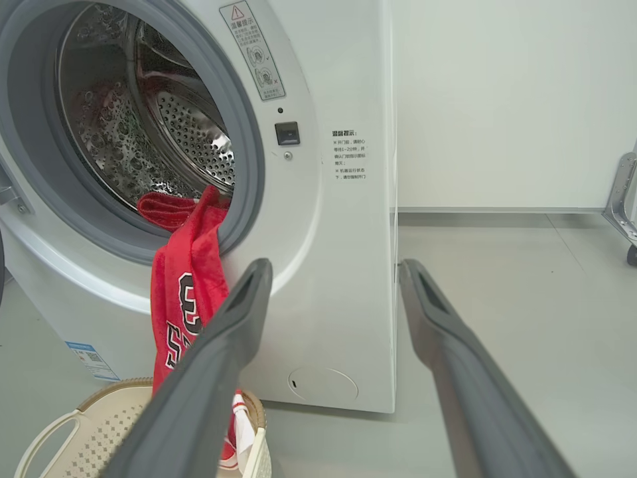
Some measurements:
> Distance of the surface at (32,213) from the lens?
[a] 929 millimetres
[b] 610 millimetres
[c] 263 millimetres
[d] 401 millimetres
[d]
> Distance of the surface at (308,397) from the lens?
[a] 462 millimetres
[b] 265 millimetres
[a]
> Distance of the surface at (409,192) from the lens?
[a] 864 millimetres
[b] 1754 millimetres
[a]
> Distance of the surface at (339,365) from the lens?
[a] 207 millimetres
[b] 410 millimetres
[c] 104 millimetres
[b]
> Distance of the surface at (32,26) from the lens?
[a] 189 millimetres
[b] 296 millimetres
[b]
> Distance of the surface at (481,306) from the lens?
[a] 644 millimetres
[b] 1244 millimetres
[a]
